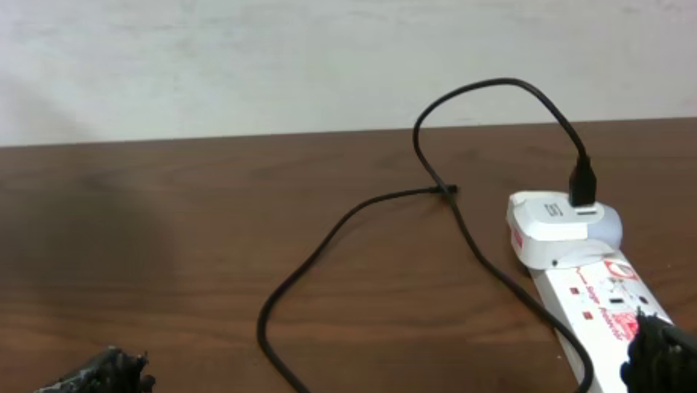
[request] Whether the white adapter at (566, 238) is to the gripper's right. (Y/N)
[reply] Y
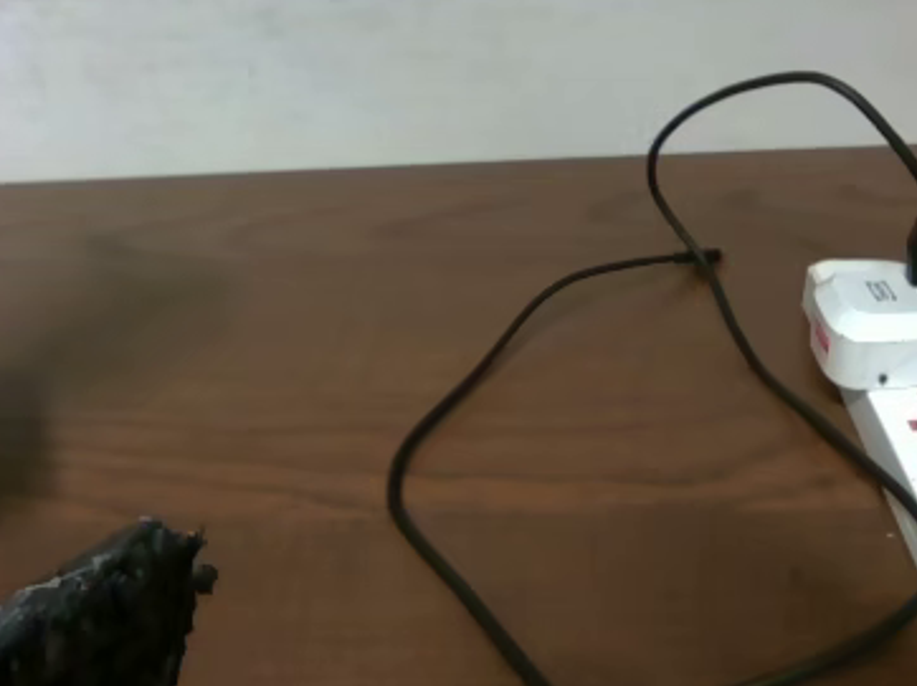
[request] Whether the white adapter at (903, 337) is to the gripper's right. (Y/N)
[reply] Y
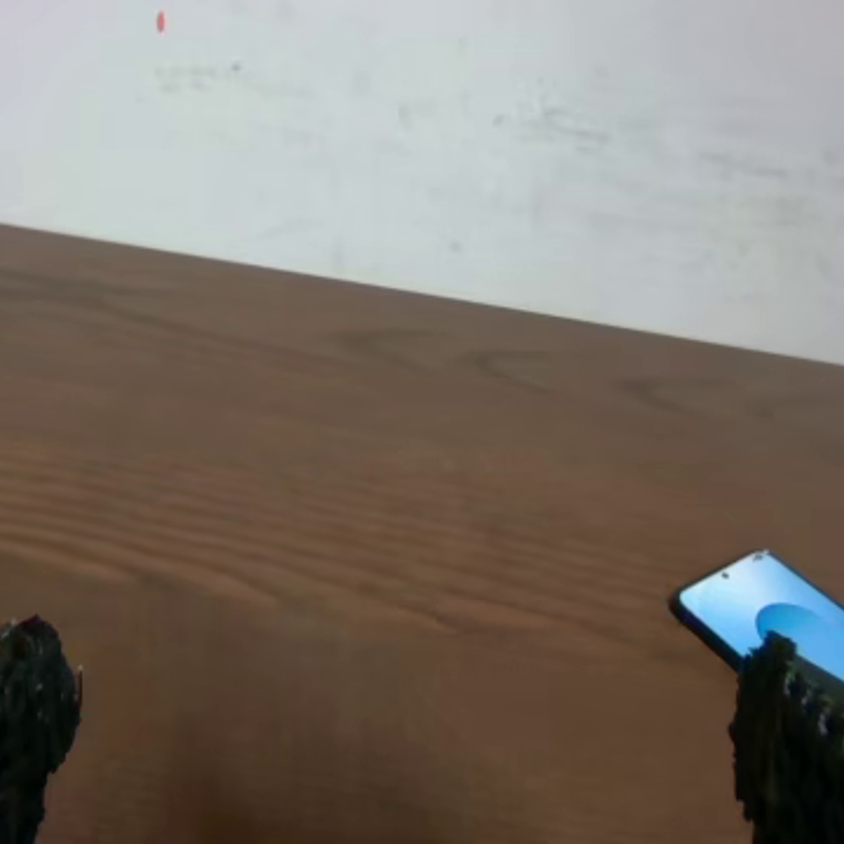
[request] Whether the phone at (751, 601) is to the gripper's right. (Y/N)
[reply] Y
